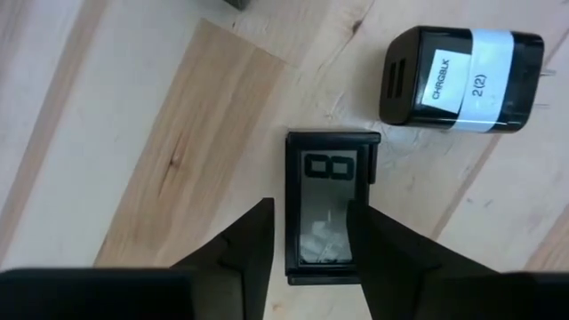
**Estimate depth: the black charger block seen at (458,79). Answer in a sentence.**
Its depth is about 87 millimeters.

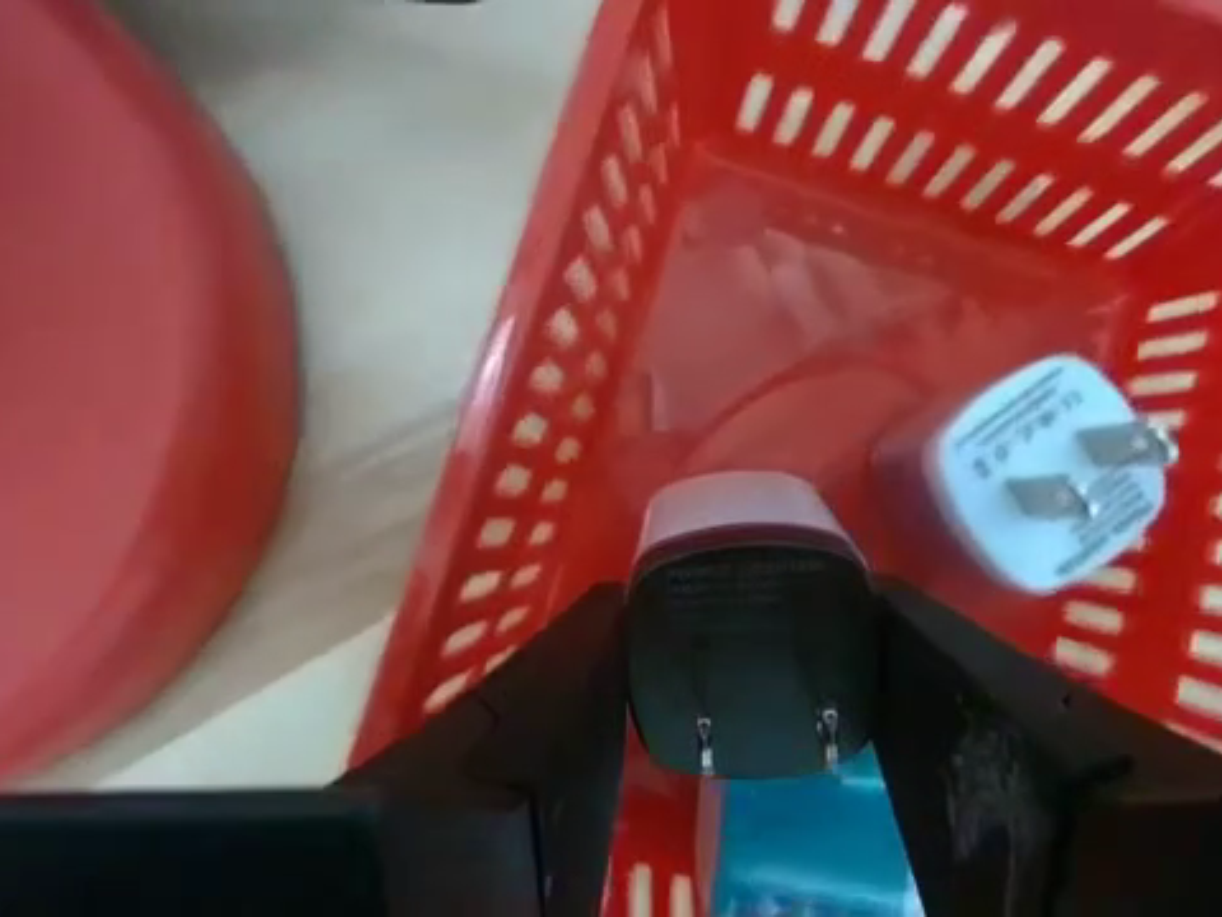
**Estimate depth: the dark plug adapter seen at (747,625). Answer in a sentence.**
Its depth is about 94 millimeters.

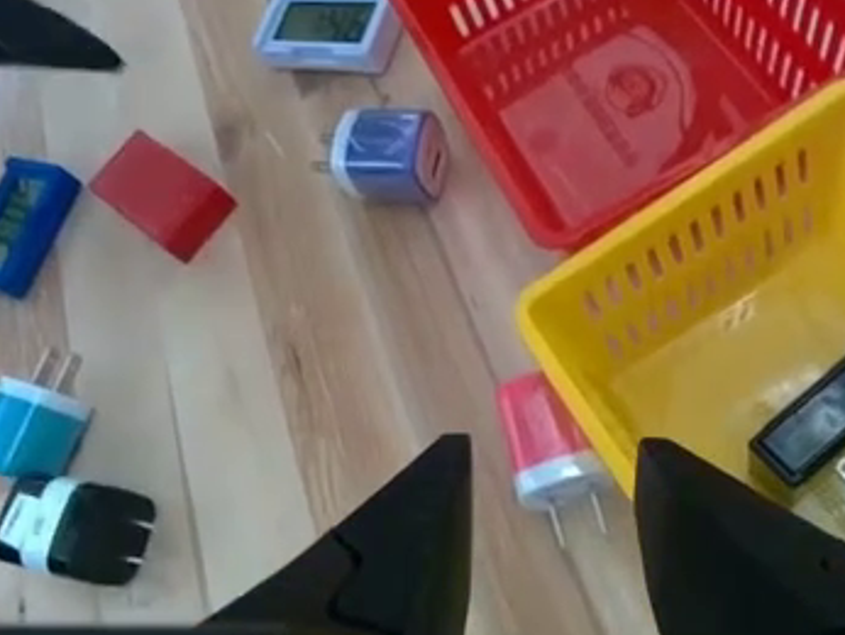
**Estimate depth: the red block seen at (159,194). Answer in a sentence.**
Its depth is about 332 millimeters.

